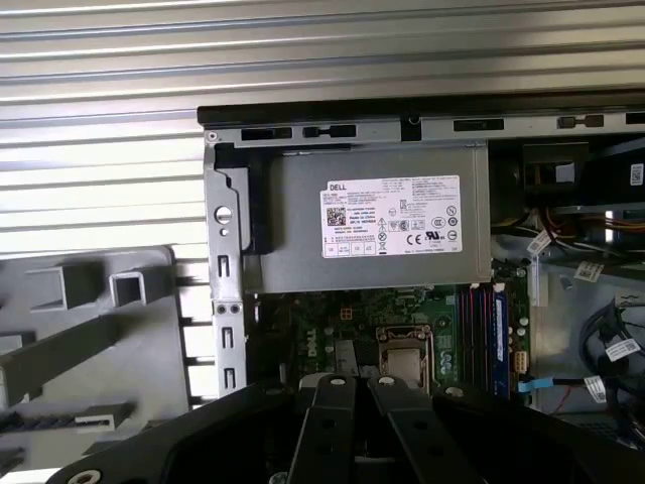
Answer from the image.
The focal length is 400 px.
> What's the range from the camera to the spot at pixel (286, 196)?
roughly 0.222 m
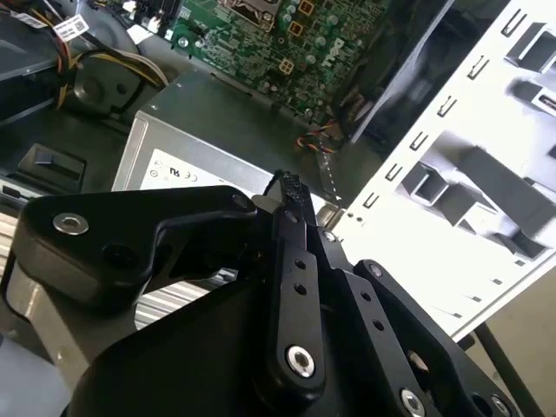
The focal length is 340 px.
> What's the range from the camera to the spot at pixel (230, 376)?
roughly 0.062 m
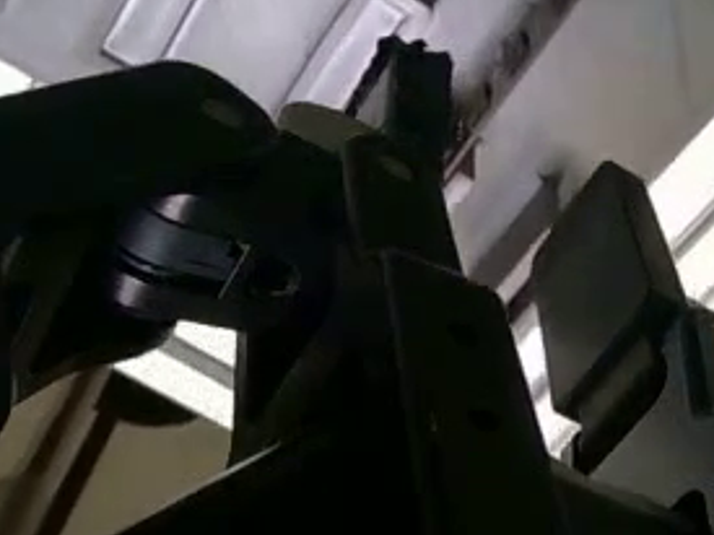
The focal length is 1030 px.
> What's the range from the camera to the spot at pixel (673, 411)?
roughly 0.105 m
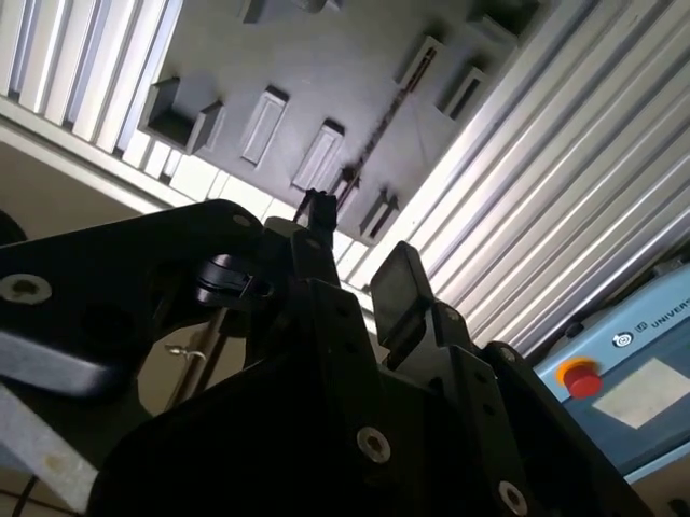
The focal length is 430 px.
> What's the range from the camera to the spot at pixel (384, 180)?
roughly 0.334 m
